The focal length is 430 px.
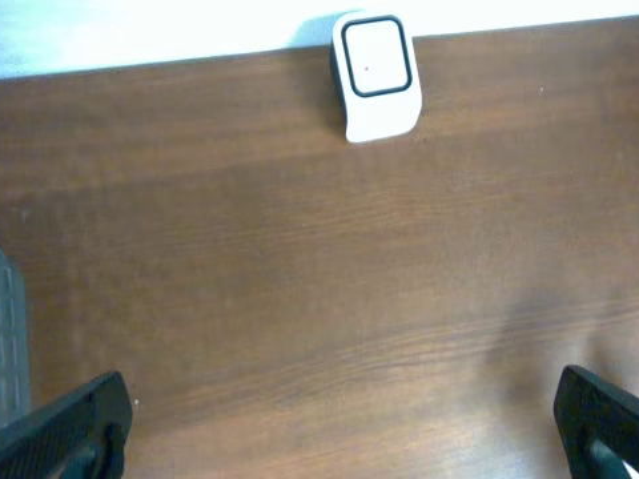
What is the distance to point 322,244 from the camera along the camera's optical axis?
0.508 meters

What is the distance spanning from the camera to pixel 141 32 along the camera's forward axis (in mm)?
511

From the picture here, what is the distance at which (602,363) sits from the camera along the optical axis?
1.609 feet

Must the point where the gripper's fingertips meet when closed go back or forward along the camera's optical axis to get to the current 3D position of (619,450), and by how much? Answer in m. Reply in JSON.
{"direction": "back", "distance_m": 0.025}

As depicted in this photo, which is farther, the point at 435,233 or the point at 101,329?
the point at 435,233

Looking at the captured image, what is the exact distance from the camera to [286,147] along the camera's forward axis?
535 millimetres

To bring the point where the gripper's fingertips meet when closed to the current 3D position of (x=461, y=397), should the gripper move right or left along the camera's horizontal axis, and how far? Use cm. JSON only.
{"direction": "right", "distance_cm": 15.4}

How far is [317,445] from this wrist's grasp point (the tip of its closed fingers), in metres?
0.406

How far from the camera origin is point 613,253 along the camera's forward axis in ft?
1.720

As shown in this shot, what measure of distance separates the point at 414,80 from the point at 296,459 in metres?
0.435

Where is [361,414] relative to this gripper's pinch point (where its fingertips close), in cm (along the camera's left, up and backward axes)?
(-4.1, -15.6, -37.1)

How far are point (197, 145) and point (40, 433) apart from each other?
490 mm

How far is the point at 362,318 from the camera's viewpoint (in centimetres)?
49.0

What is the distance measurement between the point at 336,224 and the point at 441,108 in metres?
0.213

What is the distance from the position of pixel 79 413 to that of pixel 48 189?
1.670ft

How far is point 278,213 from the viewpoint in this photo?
1.688 feet

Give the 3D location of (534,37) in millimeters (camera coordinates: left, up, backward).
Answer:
(-307, 288, -595)

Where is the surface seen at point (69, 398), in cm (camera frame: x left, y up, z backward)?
(4.6, -2.9, -8.1)

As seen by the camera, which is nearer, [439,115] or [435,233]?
[435,233]

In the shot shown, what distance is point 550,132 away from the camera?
0.561m

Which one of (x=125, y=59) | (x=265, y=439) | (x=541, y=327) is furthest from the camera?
(x=125, y=59)

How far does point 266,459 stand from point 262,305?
160mm

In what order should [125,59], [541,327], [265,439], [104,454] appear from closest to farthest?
[104,454]
[265,439]
[541,327]
[125,59]

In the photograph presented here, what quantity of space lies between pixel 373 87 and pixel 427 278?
0.751ft

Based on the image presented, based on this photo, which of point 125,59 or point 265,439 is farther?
point 125,59

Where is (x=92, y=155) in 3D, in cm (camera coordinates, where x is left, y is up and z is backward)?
(26.4, 9.9, -52.1)

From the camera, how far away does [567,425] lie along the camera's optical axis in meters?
0.086
